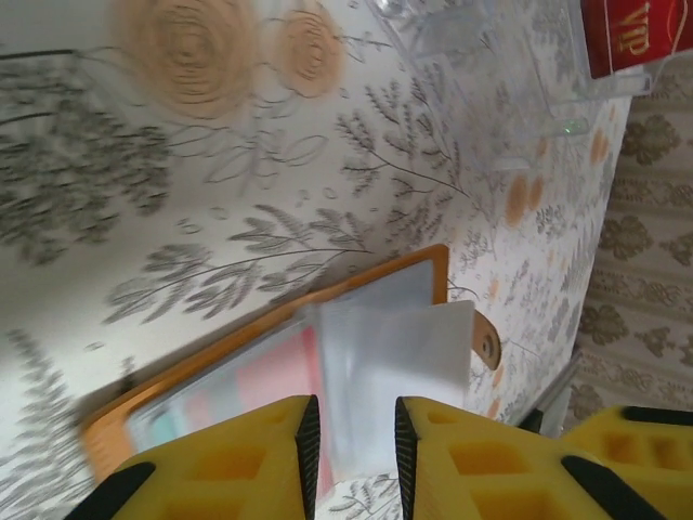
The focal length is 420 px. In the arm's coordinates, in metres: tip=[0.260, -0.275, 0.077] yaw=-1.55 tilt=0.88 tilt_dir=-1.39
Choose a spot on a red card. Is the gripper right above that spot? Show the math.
Red card: pixel (639, 33)
Where the gripper would land: (202, 330)
Error right in the image ≈ 0.190 m
Error up in the image ≈ 0.097 m
Image right, in the arm's axes = (cos(yaw), sin(yaw)) = (cos(-1.55), sin(-1.55)) = (0.021, -1.000)
Image up, in the arm's axes = (-sin(yaw), cos(yaw)) = (1.000, 0.021)
Move = error right × image right + error up × image up = 0.190 × (0.021, -1.000) + 0.097 × (1.000, 0.021) = (0.101, -0.188) m
Goal = tip + move = (0.260, -0.275) + (0.101, -0.188) = (0.361, -0.463) m
Distance to move = √(0.101² + (-0.188)²) = 0.213 m
Lined up (within 0.02 m)? 0.213 ≥ 0.02, so no
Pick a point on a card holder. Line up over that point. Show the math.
Card holder: pixel (466, 81)
Where the gripper would land: (202, 330)
Error right in the image ≈ 0.158 m
Error up in the image ≈ 0.079 m
Image right, in the arm's axes = (cos(yaw), sin(yaw)) = (cos(-1.55), sin(-1.55)) = (0.021, -1.000)
Image up, in the arm's axes = (-sin(yaw), cos(yaw)) = (1.000, 0.021)
Move = error right × image right + error up × image up = 0.158 × (0.021, -1.000) + 0.079 × (1.000, 0.021) = (0.082, -0.156) m
Goal = tip + move = (0.260, -0.275) + (0.082, -0.156) = (0.342, -0.431) m
Distance to move = √(0.082² + (-0.156)²) = 0.176 m
Lined up already (within 0.02 m)? 0.176 ≥ 0.02, so no
